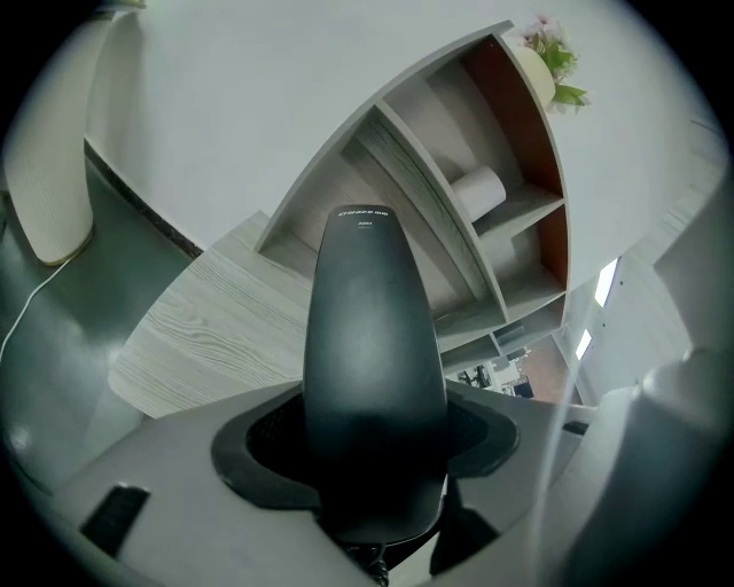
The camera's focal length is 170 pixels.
(1) From the camera's point of view, is point (449, 241) more than 0.8 m away? Format: JSON
Solution: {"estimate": false}
(2) From the camera's point of view, is the handset at (373, 345) more than 0.06 m away? Format: JSON
Solution: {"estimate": true}
(3) From the camera's point of view, is point (376, 281) more than 0.06 m away? Format: JSON
Solution: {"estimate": true}
